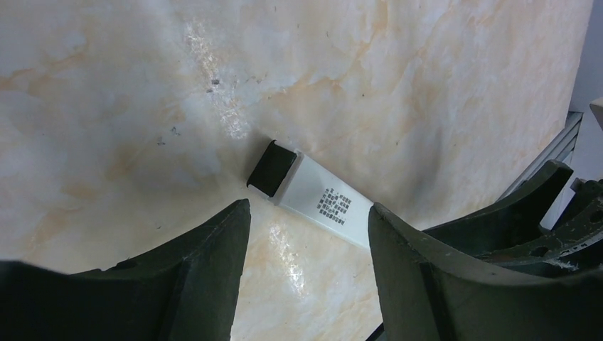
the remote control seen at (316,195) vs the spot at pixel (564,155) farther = the spot at pixel (564,155)
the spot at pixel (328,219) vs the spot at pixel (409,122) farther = the spot at pixel (409,122)
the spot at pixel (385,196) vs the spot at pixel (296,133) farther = the spot at pixel (385,196)
